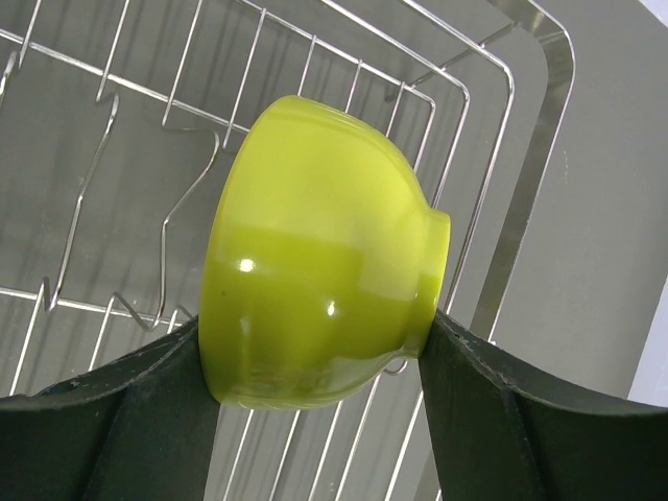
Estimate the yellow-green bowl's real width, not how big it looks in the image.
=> About 6.6 centimeters
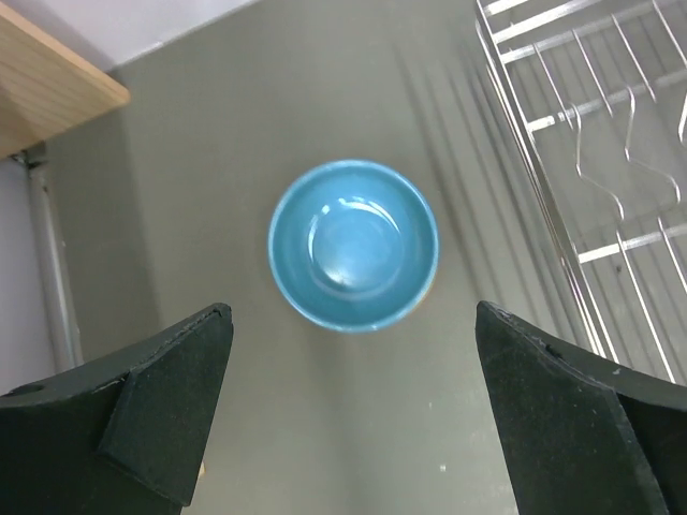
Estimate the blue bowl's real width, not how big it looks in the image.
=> About 11.7 centimeters
